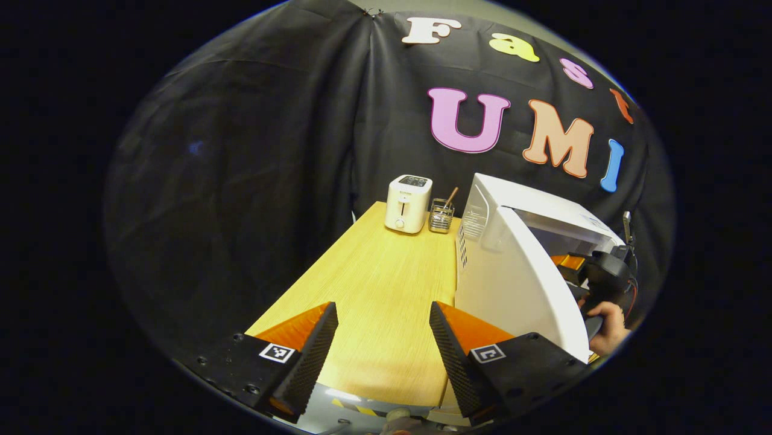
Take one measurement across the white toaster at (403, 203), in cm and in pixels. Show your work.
Physical span ≈ 12.3 cm
Endpoints: (386, 200), (427, 207)
Span in pixels = sqrt((427 - 386)^2 + (207 - 200)^2) = 42 px
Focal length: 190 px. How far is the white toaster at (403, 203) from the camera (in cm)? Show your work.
Distance from the camera = focal length * physical span / span in pixels = 190 * 12.3 / 42 = 55.6 cm
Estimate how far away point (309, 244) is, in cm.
68.9
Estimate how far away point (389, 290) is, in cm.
37.8
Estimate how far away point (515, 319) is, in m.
0.131
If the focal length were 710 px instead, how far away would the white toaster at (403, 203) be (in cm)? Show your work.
Distance from the camera = focal length * physical span / span in pixels = 710 * 12.3 / 42 = 207.9 cm
